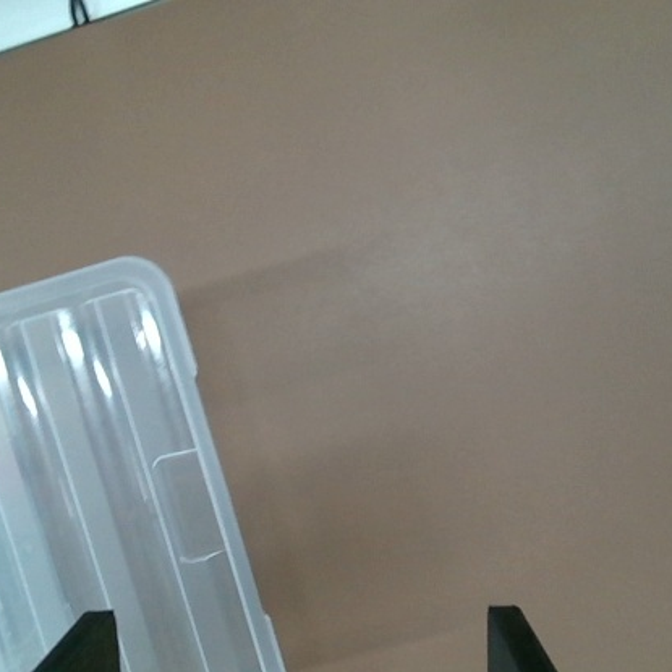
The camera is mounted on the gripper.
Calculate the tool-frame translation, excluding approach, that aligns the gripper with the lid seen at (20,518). left 9.6 inches, down 3.1 inches
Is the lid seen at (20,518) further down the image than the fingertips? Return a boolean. false
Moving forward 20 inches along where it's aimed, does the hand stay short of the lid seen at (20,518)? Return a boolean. false
